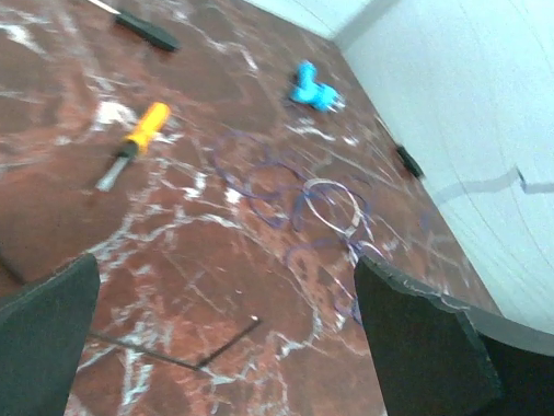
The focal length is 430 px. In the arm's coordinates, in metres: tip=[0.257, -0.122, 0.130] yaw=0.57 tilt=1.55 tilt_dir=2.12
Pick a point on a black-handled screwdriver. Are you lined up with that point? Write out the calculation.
Black-handled screwdriver: pixel (147, 31)
Spot straight below the gripper: (60, 366)
Gap right in the image ≈ 0.004 m
Gap up in the image ≈ 0.348 m
Image right, in the arm's axes = (cos(yaw), sin(yaw)) = (cos(0.57), sin(0.57)) = (0.842, 0.540)
Image up, in the arm's axes = (-sin(yaw), cos(yaw)) = (-0.540, 0.842)
Move = gap right * image right + gap up * image up = 0.004 * (0.842, 0.540) + 0.348 * (-0.540, 0.842) = (-0.185, 0.295) m
Goal = tip + move = (0.257, -0.122) + (-0.185, 0.295) = (0.072, 0.173) m
Distance to move = sqrt((-0.185)^2 + 0.295^2) = 0.348 m
Lined up (within 0.02 m)? 0.348 >= 0.02, so no
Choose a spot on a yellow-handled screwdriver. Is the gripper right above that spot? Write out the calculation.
Yellow-handled screwdriver: pixel (137, 142)
Spot straight below the gripper: (60, 366)
Gap right in the image ≈ 0.015 m
Gap up in the image ≈ 0.178 m
Image right, in the arm's axes = (cos(yaw), sin(yaw)) = (cos(0.57), sin(0.57)) = (0.842, 0.540)
Image up, in the arm's axes = (-sin(yaw), cos(yaw)) = (-0.540, 0.842)
Move = gap right * image right + gap up * image up = 0.015 * (0.842, 0.540) + 0.178 * (-0.540, 0.842) = (-0.083, 0.158) m
Goal = tip + move = (0.257, -0.122) + (-0.083, 0.158) = (0.174, 0.036) m
Distance to move = sqrt((-0.083)^2 + 0.158^2) = 0.178 m
Lined up (within 0.02 m)? 0.178 >= 0.02, so no
